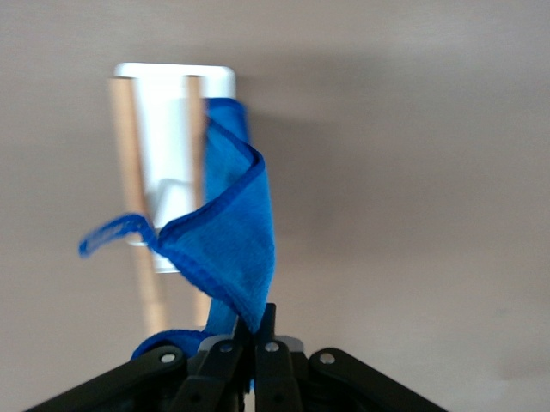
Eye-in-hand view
Query: need distance the spot at (110,237) to the spot at (231,233)
Answer in cm. Tell me briefly.
Result: About 29.5 centimeters apart.
Query: distance from the spot at (185,269) to the spot at (95,74), in cm? Tell me briefly.
Result: Somewhere around 27.4 centimeters.
Query: Looking at this photo, what's the depth of the spot at (110,237), in cm? Tell me briefly.
Result: Approximately 38.8 centimeters.
Query: I'm wondering how far the spot at (207,124) is from the spot at (460,274). Answer in cm. Answer in a sentence.
Result: I get 44.7 centimeters.
Query: Let me know the depth of the spot at (95,74). Answer in cm. Answer in a sentence.
Result: I'd say 31.9 centimeters.
Query: Quick one: depth of the spot at (91,155), in cm? Tell me briefly.
Result: Roughly 34.9 centimeters.
Query: Which of the spot at (185,269) and the spot at (460,274) is at the greater distance from the camera? Tell me briefly.
Result: The spot at (460,274).
Query: How far away does the spot at (231,233) sit from the point where this was shot, in cm? Answer in a sentence.
Result: I'd say 15.2 centimeters.
